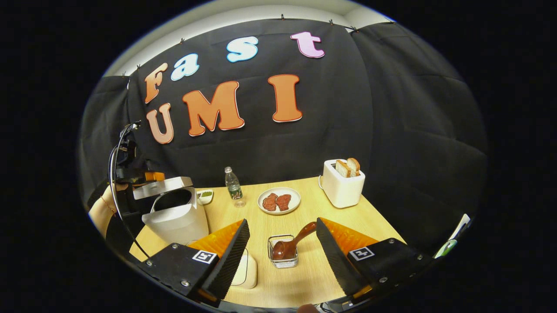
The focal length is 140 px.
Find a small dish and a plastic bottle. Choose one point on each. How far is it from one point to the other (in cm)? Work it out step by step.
Small dish: at (281, 190), depth ≈ 73.0 cm
Plastic bottle: at (231, 179), depth ≈ 60.1 cm
Gap in the image plane ≈ 24.3 cm
Depth gap = 73.0 - 60.1 = 12.9 cm
Straight-line distance = sqrt(gap in the image plane^2 + depth gap^2) = sqrt(24.3^2 + 12.9^2) = 27.5 cm
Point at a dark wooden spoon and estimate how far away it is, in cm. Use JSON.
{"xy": [285, 247], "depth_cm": 30.9}
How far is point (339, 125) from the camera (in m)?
0.752
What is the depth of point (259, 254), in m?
0.359
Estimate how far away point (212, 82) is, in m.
0.618
